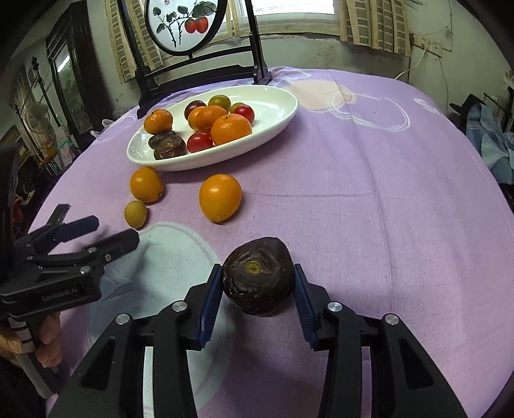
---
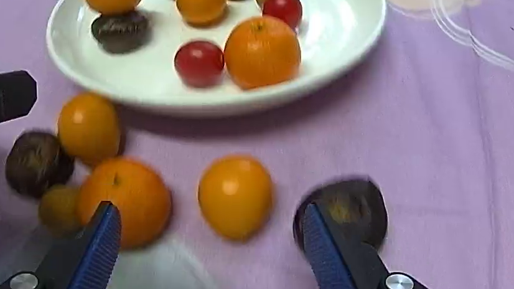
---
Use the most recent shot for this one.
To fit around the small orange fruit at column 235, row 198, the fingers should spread 3.5 centimetres.
